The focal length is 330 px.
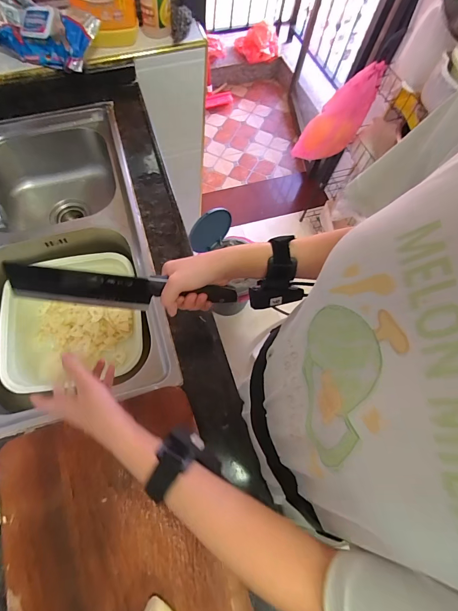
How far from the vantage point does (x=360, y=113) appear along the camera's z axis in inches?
43.44

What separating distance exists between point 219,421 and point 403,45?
1.22m

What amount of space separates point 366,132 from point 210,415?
1.20 metres

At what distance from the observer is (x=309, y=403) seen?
0.919 feet

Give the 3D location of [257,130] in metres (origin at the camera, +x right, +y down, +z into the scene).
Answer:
(0.158, -1.077, 1.979)

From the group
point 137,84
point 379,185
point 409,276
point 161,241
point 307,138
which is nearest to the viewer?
point 409,276

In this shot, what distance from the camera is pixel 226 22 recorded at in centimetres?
207.9

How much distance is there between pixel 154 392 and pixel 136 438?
16.0 centimetres

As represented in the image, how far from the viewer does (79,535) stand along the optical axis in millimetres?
415

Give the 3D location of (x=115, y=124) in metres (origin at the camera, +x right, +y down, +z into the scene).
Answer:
(-0.282, -0.444, 0.749)

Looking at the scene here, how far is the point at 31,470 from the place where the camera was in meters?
0.44

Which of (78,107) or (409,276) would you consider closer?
(409,276)

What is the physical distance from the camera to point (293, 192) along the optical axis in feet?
6.02

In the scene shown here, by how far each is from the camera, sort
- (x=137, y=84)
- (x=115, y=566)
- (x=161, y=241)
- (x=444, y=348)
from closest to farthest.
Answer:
(x=444, y=348) < (x=115, y=566) < (x=161, y=241) < (x=137, y=84)

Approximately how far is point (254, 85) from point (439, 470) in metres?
2.53

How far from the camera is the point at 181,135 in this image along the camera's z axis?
3.227 feet

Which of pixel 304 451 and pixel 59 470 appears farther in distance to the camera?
pixel 59 470

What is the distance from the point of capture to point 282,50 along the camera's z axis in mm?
2139

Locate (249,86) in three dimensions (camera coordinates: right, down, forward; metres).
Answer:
(0.121, -1.481, 2.158)

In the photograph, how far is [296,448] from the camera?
11.85 inches

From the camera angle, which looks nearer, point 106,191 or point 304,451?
point 304,451

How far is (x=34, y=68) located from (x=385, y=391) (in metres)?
0.99

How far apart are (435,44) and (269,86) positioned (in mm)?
1404
